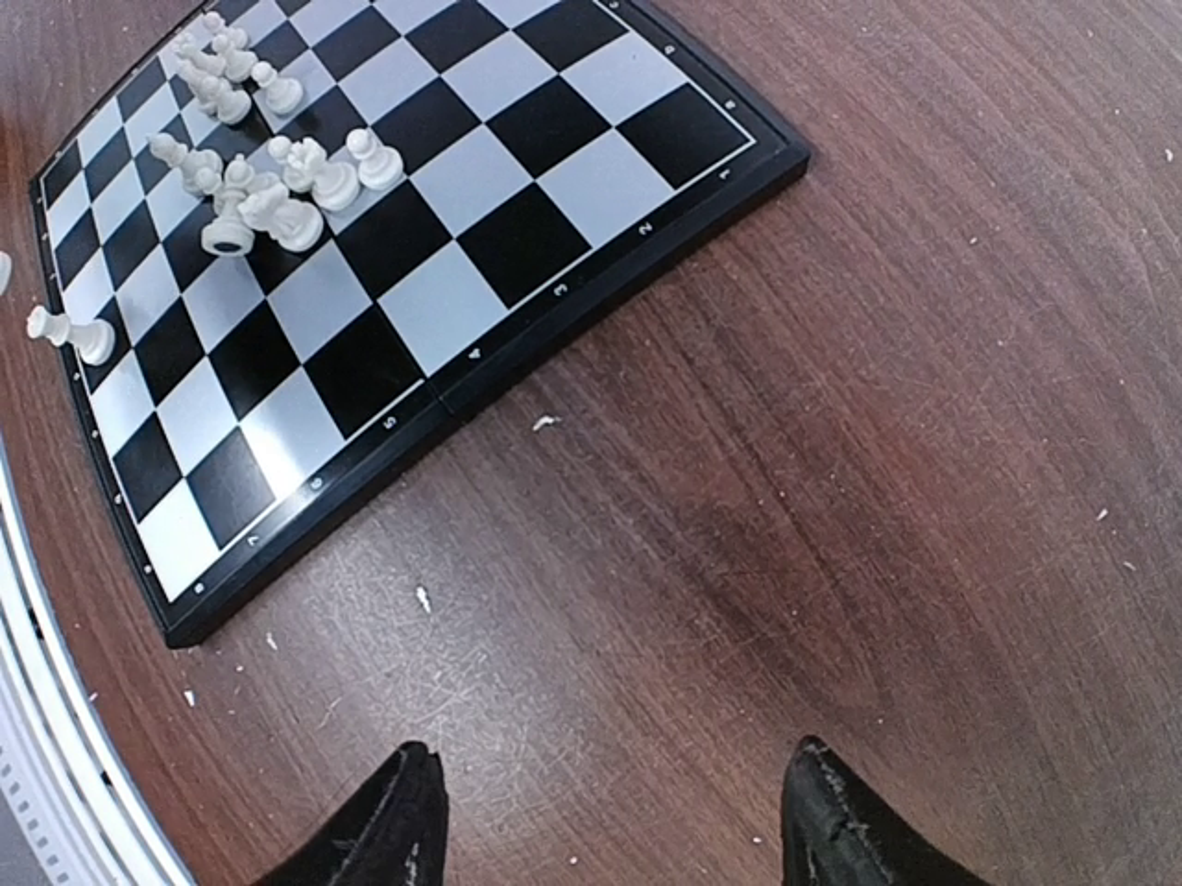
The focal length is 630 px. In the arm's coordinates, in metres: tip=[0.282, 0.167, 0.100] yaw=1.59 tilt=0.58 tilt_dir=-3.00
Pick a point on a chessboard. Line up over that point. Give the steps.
Chessboard: pixel (577, 143)
Going straight down, the gripper lands at: (636, 667)
Offset right in the picture ≈ -0.013 m
Offset up in the picture ≈ 0.164 m
Picture right, in the arm's axes = (cos(yaw), sin(yaw)) = (cos(1.59), sin(1.59)) = (-0.019, 1.000)
Picture up, in the arm's axes = (-sin(yaw), cos(yaw)) = (-1.000, -0.019)
Move = offset right × picture right + offset up × picture up = -0.013 × (-0.019, 1.000) + 0.164 × (-1.000, -0.019) = (-0.164, -0.016) m
Target = tip + move = (0.282, 0.167) + (-0.164, -0.016) = (0.118, 0.151) m
Distance to move = √((-0.164)² + (-0.016)²) = 0.165 m
Lined up before moving (within 0.02 m)? 0.165 ≥ 0.02, so no
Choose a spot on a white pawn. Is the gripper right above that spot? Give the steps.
White pawn: pixel (379, 165)
Going straight down, the gripper lands at: (636, 667)
Offset right in the picture ≈ -0.079 m
Offset up in the picture ≈ 0.162 m
Picture right, in the arm's axes = (cos(yaw), sin(yaw)) = (cos(1.59), sin(1.59)) = (-0.019, 1.000)
Picture up, in the arm's axes = (-sin(yaw), cos(yaw)) = (-1.000, -0.019)
Move = offset right × picture right + offset up × picture up = -0.079 × (-0.019, 1.000) + 0.162 × (-1.000, -0.019) = (-0.160, -0.082) m
Target = tip + move = (0.282, 0.167) + (-0.160, -0.082) = (0.122, 0.085) m
Distance to move = √((-0.160)² + (-0.082)²) = 0.180 m
Lined up (within 0.02 m)? 0.180 ≥ 0.02, so no
